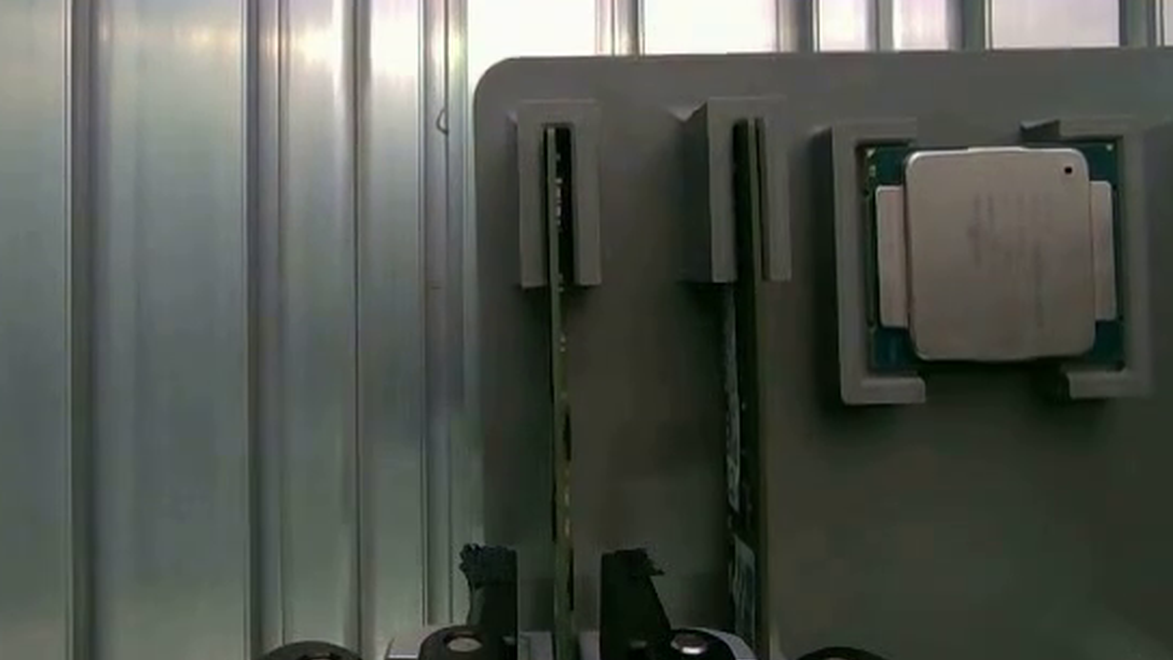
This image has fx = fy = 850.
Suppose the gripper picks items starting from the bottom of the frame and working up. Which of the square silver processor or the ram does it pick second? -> the square silver processor
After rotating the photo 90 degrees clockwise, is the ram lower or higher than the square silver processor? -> higher
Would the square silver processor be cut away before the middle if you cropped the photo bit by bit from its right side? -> yes
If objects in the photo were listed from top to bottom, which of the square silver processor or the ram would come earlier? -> the square silver processor
